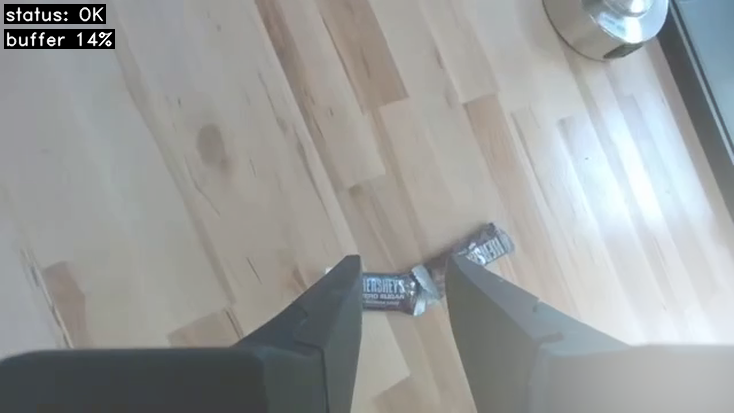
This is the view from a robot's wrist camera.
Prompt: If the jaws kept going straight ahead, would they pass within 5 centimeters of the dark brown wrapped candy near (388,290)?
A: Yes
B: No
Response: B

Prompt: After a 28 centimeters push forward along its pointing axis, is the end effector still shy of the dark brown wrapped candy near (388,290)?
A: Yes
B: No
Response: B

